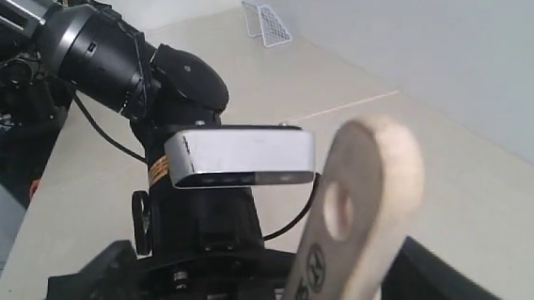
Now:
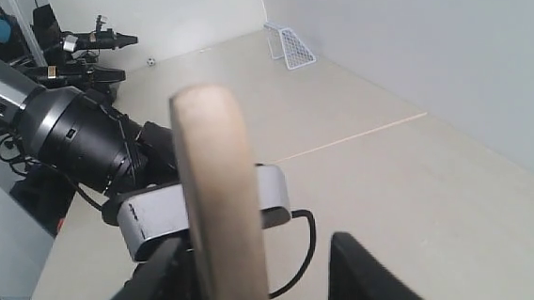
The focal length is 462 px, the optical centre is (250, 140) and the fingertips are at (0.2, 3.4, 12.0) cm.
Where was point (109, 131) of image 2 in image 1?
[126, 48]
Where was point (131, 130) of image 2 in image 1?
[146, 51]
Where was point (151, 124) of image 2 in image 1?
[165, 46]
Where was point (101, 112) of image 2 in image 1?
[118, 29]
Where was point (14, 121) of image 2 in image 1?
[34, 36]
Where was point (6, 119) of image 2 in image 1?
[26, 34]
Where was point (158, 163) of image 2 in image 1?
[170, 90]
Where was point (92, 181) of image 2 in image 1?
[110, 99]
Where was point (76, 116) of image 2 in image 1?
[95, 31]
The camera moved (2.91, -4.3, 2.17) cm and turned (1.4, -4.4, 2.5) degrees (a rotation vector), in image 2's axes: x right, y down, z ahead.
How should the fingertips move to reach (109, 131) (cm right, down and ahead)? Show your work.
Match in image 1: (126, 48)
Lens distortion: small
Without the rotation = (126, 48) rotated by (-1.4, 4.4, -2.5) degrees = (160, 66)
Shift in y = 66 - 131 = -65 px
Pixels from centre = 66 - 140 = -74 px
Depth = (focal length × move down - pixels from centre × move ahead) / shift = (462 × (-4.3) - (-74) × 2.17) / (-65) = (-1986.6 - (-160.58)) / (-65) = -1826.02 / (-65) = 28.1 cm
Right of the camera = (x - centre x) × depth / focal length = (109 - 250) × 28.1 / 462 = -8.6 cm
Down from the camera = (y - centre y) × depth / focal length = (131 - 140) × 28.1 / 462 = -0.5 cm
From the fingertips = (right, down, depth) - fingertips = (-8.6, -0.5, 28.1) - (0.2, 3.4, 12.0) = (-8.8, -3.9, 16.1) cm
Would the fingertips close on that exact spot? no
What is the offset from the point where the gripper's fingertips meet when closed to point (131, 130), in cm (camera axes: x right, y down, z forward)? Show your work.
Match in image 1: (146, 51)
Lens distortion: small
Without the rotation = (146, 51) rotated by (-1.4, 4.4, -2.5) degrees = (180, 68)
Shift in y = 68 - 130 = -62 px
Pixels from centre = 68 - 140 = -72 px
Depth = (focal length × move down - pixels from centre × move ahead) / shift = (462 × (-4.3) - (-72) × 2.17) / (-62) = (-1986.6 - (-156.24)) / (-62) = -1830.36 / (-62) = 29.5 cm
Right of the camera = (x - centre x) × depth / focal length = (131 - 250) × 29.5 / 462 = -7.6 cm
Down from the camera = (y - centre y) × depth / focal length = (130 - 140) × 29.5 / 462 = -0.6 cm
From the fingertips = (right, down, depth) - fingertips = (-7.6, -0.6, 29.5) - (0.2, 3.4, 12.0) = (-7.8, -4.0, 17.5) cm
Would the fingertips close on that exact spot? no
